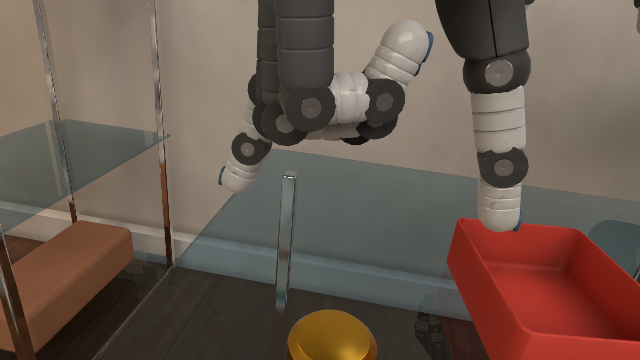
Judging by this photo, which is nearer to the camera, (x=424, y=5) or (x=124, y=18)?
(x=424, y=5)

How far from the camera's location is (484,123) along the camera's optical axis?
0.679 ft

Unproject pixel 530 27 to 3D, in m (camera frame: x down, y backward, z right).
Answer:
(-0.403, -1.063, 0.556)

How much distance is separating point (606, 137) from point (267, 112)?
127.7 centimetres

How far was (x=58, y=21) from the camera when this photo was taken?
127.0cm

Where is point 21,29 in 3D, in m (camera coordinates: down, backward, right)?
(-0.487, -1.301, -0.965)

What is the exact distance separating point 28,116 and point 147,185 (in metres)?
0.477

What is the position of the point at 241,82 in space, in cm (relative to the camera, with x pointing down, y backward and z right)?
(-30.3, -125.0, -24.4)

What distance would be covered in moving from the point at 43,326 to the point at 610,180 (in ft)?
5.242

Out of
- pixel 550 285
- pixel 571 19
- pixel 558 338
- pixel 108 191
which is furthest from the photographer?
pixel 108 191

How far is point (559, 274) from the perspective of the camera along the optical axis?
0.429m

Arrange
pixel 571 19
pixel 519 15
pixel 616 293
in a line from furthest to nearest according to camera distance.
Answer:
1. pixel 571 19
2. pixel 616 293
3. pixel 519 15

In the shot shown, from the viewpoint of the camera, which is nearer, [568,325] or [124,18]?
[568,325]

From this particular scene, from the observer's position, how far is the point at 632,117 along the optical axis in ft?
3.632

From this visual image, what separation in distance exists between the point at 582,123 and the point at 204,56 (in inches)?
44.15

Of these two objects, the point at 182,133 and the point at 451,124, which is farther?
the point at 182,133

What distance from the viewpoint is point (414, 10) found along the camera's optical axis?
1.092 metres

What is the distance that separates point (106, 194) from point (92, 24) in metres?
0.600

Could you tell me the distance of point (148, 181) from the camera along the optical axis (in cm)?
145.0

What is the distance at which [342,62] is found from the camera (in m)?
1.177

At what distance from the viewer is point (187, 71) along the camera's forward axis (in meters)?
1.265

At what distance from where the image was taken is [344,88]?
0.151 meters

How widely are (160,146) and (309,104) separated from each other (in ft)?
4.072
